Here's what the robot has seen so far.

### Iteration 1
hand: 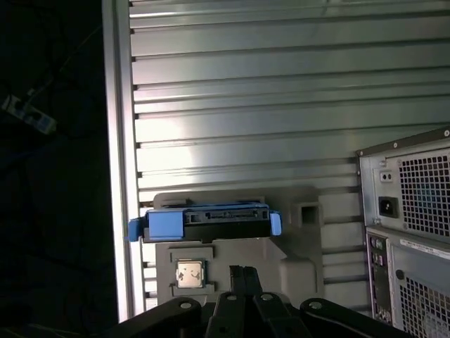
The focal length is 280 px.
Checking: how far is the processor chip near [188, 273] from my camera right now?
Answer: 34.9cm from the camera.
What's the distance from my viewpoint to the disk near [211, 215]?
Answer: 21.9cm from the camera.
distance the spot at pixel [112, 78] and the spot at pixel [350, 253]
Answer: Estimated: 40.0cm.

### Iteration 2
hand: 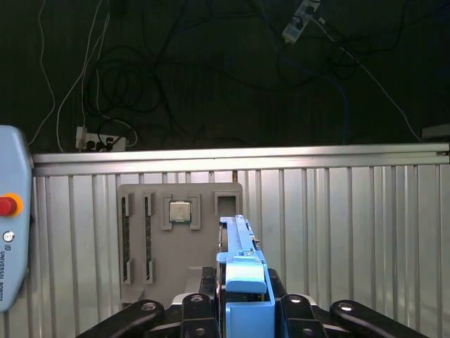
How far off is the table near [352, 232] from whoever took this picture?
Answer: I'd estimate 48.7cm.
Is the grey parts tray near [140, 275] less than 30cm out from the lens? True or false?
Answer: false
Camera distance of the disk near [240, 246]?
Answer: It's 16.3cm away.

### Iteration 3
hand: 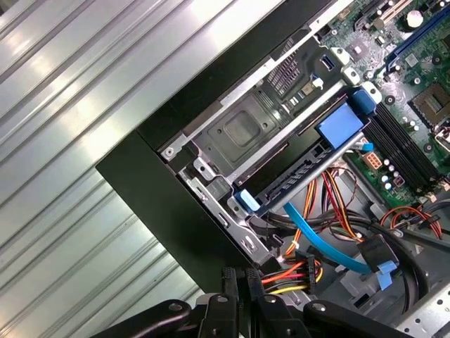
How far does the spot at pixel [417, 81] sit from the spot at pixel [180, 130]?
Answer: approx 31.1cm

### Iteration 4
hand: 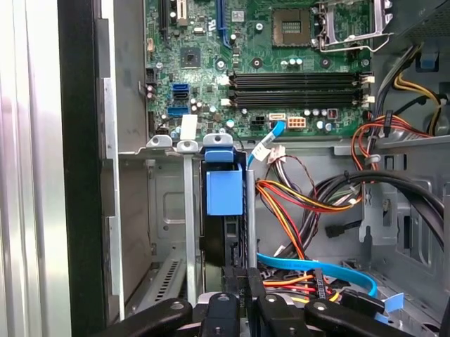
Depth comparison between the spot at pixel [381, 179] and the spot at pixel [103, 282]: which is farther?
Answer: The spot at pixel [381, 179] is deeper.
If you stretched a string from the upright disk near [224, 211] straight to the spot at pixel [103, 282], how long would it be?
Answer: It comes to 7.6cm.
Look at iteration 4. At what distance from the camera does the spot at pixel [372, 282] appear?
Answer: 15.0cm from the camera.
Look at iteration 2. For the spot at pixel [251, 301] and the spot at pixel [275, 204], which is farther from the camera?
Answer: The spot at pixel [275, 204] is more distant.
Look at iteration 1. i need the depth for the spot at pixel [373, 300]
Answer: The camera is 35.4cm from the spot at pixel [373, 300].
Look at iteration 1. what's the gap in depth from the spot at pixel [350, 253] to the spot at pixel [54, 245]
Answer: 80.1cm more distance.
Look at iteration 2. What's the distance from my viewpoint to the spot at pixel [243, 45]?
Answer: Estimated at 131.0cm.
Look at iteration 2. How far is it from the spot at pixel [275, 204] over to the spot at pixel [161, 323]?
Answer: roughly 39.9cm
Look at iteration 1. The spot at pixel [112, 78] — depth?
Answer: Estimated at 37.7cm.
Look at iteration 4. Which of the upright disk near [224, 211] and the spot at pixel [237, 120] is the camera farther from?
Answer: Farther: the spot at pixel [237, 120]
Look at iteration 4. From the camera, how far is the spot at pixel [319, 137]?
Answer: 30.9cm, roughly.
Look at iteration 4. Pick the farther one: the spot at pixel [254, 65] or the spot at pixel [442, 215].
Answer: The spot at pixel [254, 65], I'd say.
